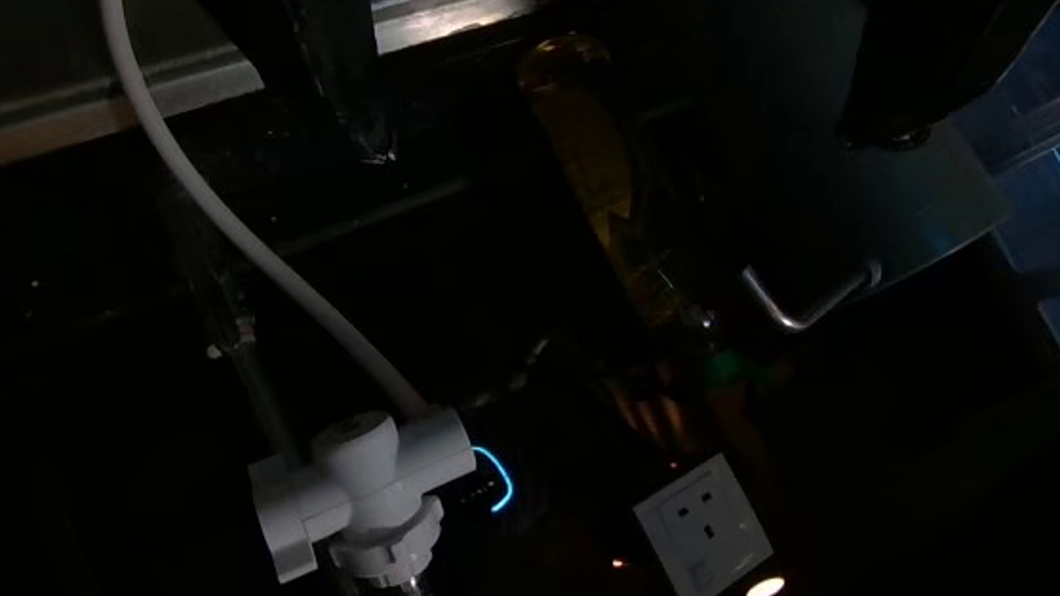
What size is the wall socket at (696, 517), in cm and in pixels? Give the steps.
Physical span ≈ 7.9 cm
Edges: (676, 481), (732, 583)
Span in pixels = √((732 - 676)² + (583 - 481)²) = 116 px
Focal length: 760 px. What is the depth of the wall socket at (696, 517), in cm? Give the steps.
Depth = focal length · physical span / span in pixels = 760 · 7.9 / 116 = 51.8 cm
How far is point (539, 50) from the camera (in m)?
0.535
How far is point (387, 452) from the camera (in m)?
0.287
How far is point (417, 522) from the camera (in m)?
0.289
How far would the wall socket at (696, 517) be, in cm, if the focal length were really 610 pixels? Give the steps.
Depth = focal length · physical span / span in pixels = 610 · 7.9 / 116 = 41.5 cm
